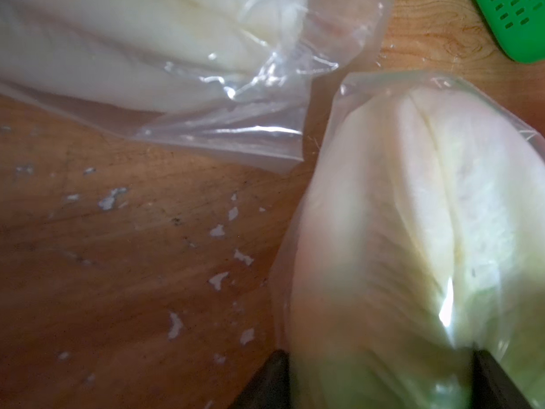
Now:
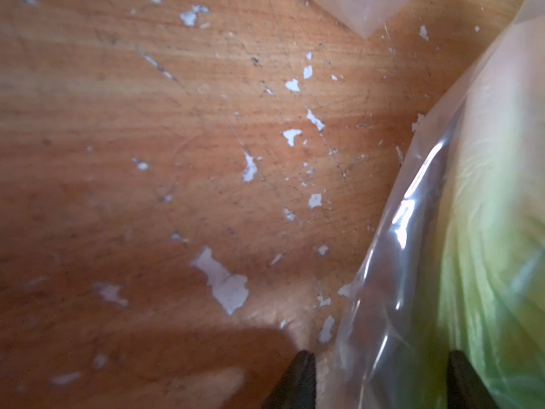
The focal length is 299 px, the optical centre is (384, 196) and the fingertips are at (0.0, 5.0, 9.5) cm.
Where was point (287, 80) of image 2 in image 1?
[211, 228]
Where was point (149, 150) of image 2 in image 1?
[69, 339]
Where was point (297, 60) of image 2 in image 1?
[221, 205]
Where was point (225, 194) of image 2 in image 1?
[150, 357]
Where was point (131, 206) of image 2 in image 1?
[52, 397]
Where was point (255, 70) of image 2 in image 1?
[177, 230]
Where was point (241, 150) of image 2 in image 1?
[165, 310]
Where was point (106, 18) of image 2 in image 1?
[25, 230]
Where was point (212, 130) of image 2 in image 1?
[134, 300]
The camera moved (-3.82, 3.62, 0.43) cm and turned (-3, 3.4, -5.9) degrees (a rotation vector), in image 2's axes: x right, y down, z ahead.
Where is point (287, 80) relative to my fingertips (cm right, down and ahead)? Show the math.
Match in image 1: (211, 228)
Lens distortion: small, but non-square pixels can throw off triangulation
Depth ≈ 10.4 cm
Right of the camera ≈ -3.4 cm
Down from the camera ≈ -3.8 cm
Offset = (right, down, depth) - fingertips = (-3.4, -3.8, 10.4) - (0.0, 5.0, 9.5) = (-3.4, -8.8, 0.9) cm
Between the fingers? no
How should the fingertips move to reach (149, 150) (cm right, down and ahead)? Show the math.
Match in image 1: (69, 339)
Lens distortion: small, but non-square pixels can throw off triangulation
Depth ≈ 7.9 cm
Right of the camera = (x - centre x) × depth / focal length = (149 - 384) × 7.9 / 299 = -6.2 cm
Down from the camera = (y - centre y) × depth / focal length = (150 - 196) × 7.9 / 299 = -1.2 cm
Offset = (right, down, depth) - fingertips = (-6.2, -1.2, 7.9) - (0.0, 5.0, 9.5) = (-6.2, -6.2, -1.6) cm
Between the fingers? no
